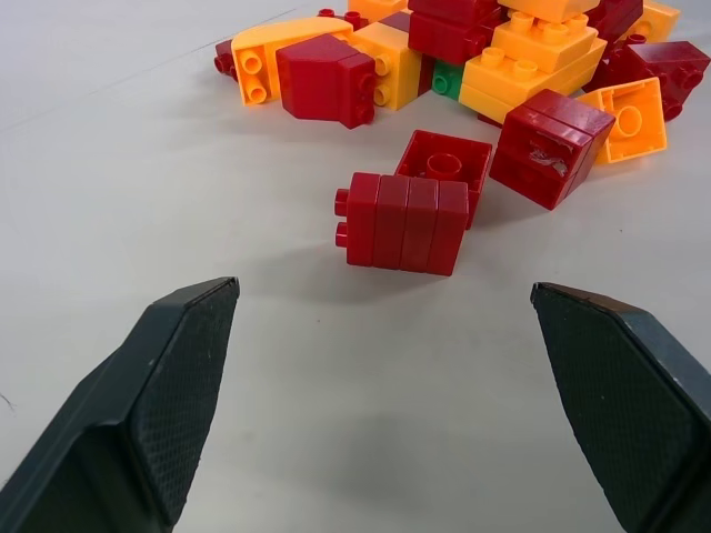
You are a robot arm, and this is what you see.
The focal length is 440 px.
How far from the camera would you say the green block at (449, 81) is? About 0.235 meters
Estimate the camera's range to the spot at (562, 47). About 0.198 meters
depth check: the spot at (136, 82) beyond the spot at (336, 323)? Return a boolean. True
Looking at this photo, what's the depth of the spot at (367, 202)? About 0.142 meters
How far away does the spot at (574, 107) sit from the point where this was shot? About 0.180 meters
